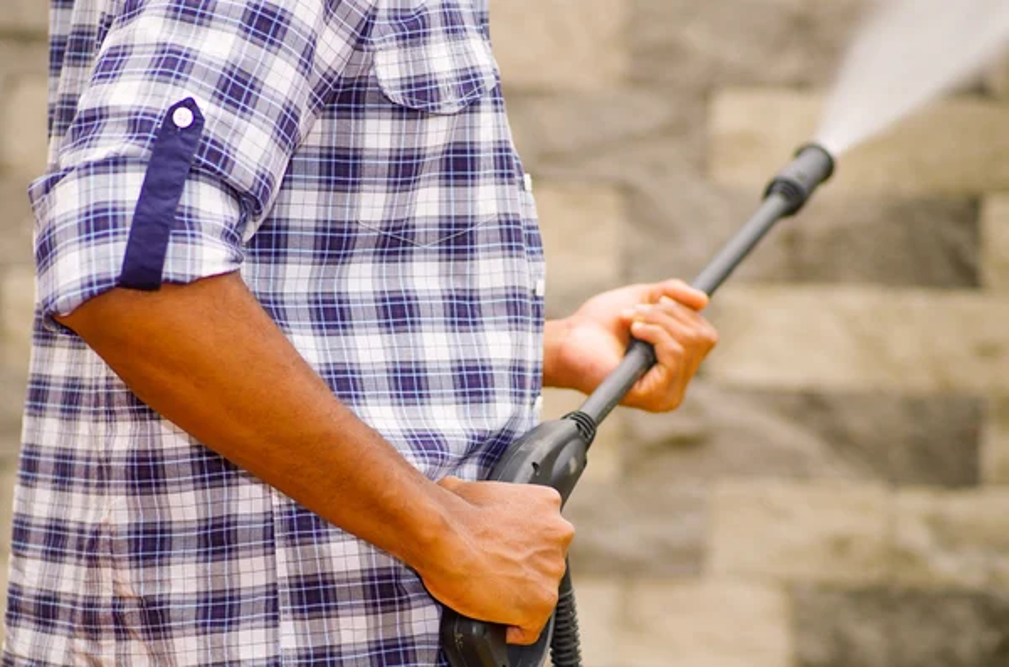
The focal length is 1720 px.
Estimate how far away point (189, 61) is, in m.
1.114
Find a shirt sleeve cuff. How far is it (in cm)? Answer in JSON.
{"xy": [106, 231], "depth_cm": 109.3}
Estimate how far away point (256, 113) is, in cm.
112.8
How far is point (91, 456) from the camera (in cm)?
124.5
